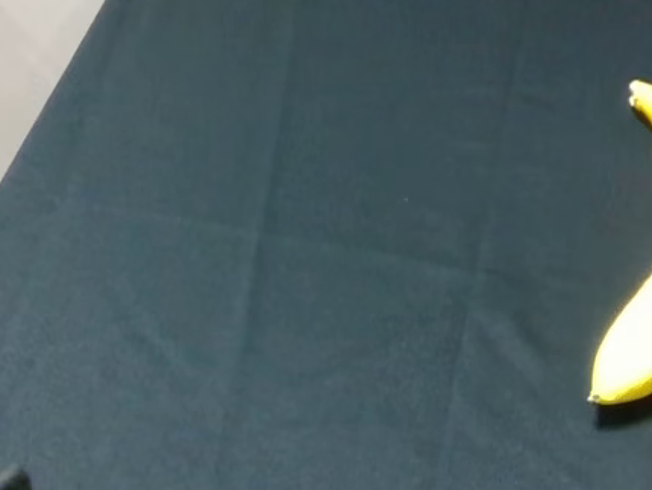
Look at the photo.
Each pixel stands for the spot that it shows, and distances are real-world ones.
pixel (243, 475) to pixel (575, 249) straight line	18.6 cm.
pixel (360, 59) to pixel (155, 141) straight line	11.9 cm.
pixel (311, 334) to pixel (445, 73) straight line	17.6 cm.
